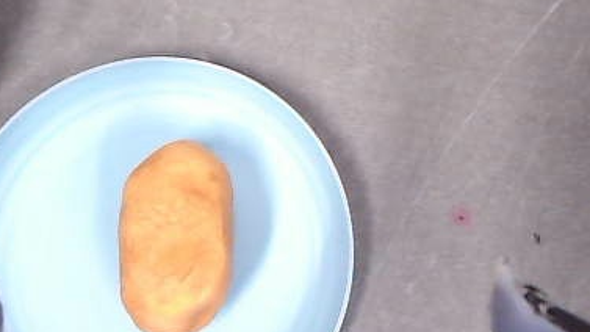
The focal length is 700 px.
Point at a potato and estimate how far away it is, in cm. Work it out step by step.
Pixel: (174, 232)
Edge pixels: (119, 239), (232, 239)
Size in the image = 232 - 119 = 113 px
Physical size ~ 5.0 cm
Distance = focal length * physical size / size in the image = 700 * 5.0 / 113 = 31.0 cm
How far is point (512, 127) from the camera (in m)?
0.373
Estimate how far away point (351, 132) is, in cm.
38.0
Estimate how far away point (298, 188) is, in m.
0.365
